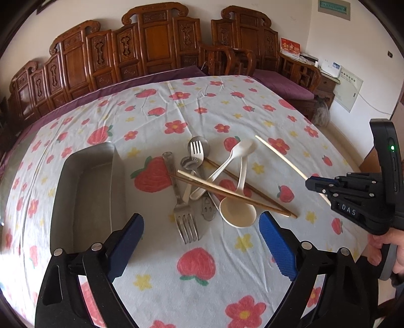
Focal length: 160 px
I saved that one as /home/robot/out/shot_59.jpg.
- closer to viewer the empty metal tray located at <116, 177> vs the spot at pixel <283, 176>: The empty metal tray located at <116, 177>.
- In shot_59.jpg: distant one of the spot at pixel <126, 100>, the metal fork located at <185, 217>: The spot at pixel <126, 100>.
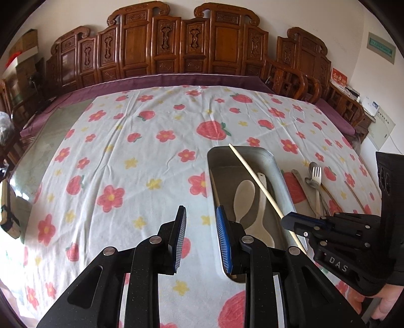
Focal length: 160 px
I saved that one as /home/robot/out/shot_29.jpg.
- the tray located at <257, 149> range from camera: 0.267 m.
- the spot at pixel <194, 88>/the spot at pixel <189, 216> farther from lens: The spot at pixel <194, 88>.
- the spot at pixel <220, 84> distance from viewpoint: 0.875 m.
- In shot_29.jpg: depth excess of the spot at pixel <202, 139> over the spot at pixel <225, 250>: 0.269 m.
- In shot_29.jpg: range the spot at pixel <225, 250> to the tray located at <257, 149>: 0.224 m.
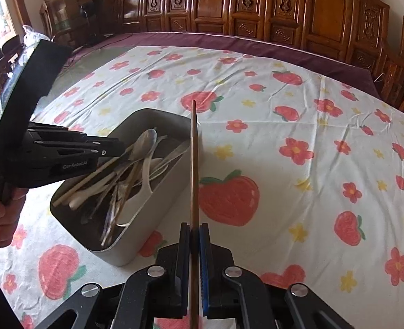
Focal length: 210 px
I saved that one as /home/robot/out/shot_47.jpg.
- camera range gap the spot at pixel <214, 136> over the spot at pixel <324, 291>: 0.167 m.
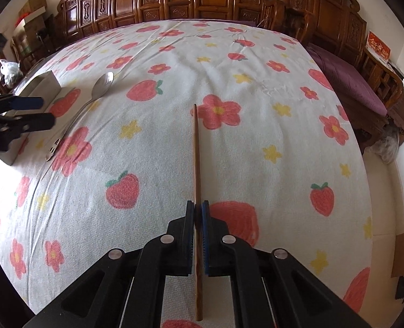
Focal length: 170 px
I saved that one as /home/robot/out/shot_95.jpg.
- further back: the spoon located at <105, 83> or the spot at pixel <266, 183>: The spoon located at <105, 83>.
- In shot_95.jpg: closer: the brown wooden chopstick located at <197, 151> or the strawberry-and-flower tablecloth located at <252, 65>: The brown wooden chopstick.
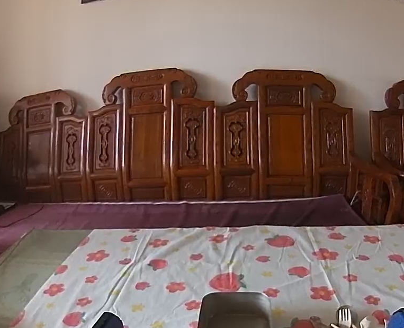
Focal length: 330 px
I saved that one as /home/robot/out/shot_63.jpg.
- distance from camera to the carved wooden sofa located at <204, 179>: 1.637 m.
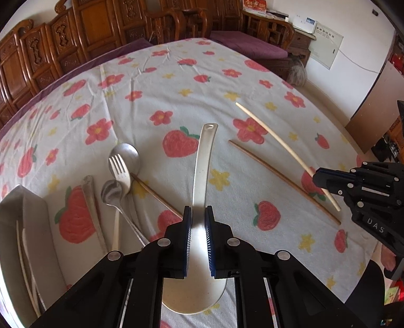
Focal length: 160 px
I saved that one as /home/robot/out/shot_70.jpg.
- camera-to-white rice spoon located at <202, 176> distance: 0.130 m.
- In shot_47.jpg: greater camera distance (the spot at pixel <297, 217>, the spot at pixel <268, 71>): The spot at pixel <268, 71>.
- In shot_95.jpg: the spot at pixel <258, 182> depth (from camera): 0.139 m.
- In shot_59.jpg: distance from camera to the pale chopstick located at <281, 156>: 0.296 m.
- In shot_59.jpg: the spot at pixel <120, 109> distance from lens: 0.418 m.
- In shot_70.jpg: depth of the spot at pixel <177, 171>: 0.193 m.
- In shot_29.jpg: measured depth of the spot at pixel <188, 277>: 0.178 m.
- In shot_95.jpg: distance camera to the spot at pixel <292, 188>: 0.136 m.
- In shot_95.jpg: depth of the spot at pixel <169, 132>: 0.166 m.
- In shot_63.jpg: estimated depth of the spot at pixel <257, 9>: 1.577 m.
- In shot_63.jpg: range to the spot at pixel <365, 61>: 1.529 m.
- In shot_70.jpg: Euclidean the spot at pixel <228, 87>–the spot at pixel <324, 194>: 0.256 m.
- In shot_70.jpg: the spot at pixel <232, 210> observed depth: 0.171 m.
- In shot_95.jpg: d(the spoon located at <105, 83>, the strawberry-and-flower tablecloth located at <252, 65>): 0.238 m.
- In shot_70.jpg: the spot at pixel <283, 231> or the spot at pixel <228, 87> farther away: The spot at pixel <228, 87>.
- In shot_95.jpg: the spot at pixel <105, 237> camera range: 0.114 m.
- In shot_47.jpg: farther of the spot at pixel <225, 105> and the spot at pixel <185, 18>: The spot at pixel <185, 18>.
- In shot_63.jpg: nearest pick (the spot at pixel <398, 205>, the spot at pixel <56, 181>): The spot at pixel <398, 205>.
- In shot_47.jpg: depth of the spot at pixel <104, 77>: 0.555 m.
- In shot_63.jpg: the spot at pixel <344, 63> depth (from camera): 1.551 m.
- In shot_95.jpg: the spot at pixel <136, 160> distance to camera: 0.150 m.
